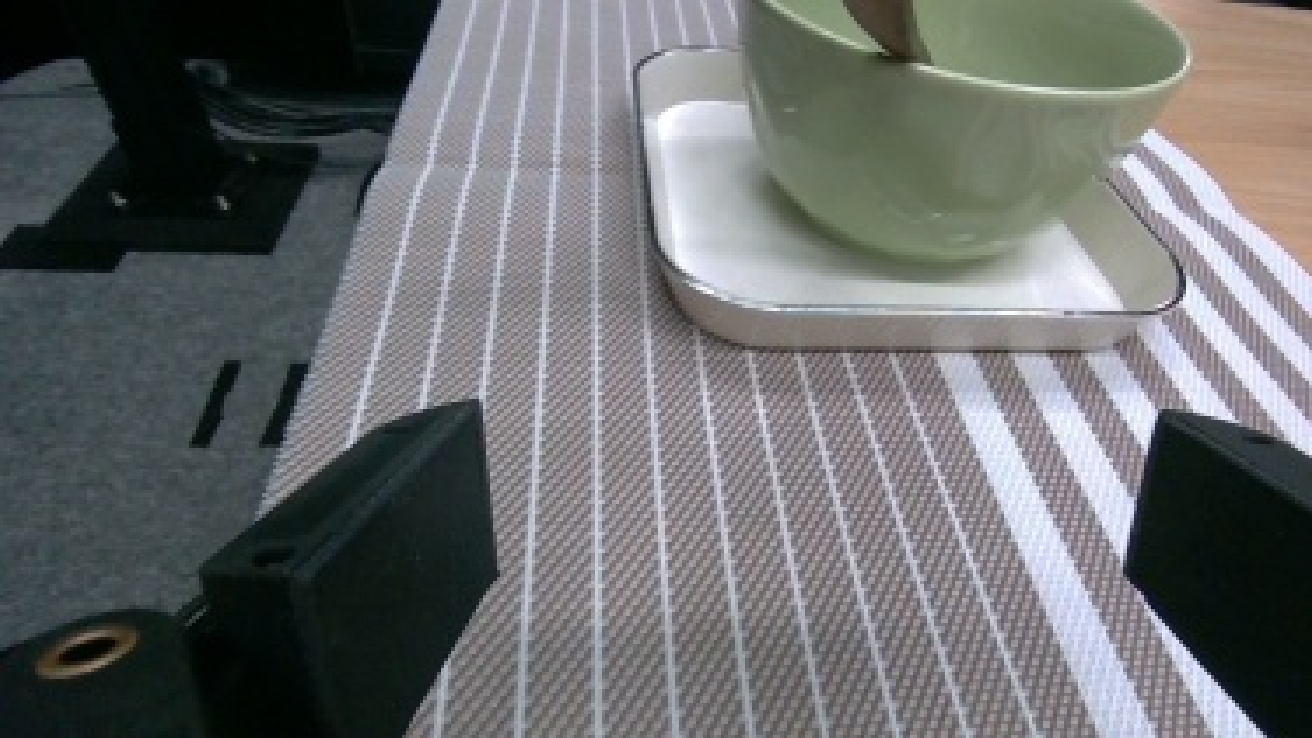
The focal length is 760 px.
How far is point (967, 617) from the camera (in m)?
0.150
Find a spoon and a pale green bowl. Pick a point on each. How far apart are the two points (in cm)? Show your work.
Spoon: pixel (904, 50), depth ≈ 15.7 cm
Pale green bowl: pixel (928, 159), depth ≈ 17.8 cm
Offset across the image ≈ 1.8 cm
Depth offset = 17.8 - 15.7 = 2.1 cm
Straight-line distance = √(offset across the image² + depth offset²) = √(1.8² + 2.1²) = 2.8 cm
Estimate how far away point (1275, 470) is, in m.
0.078
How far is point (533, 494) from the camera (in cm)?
15.7
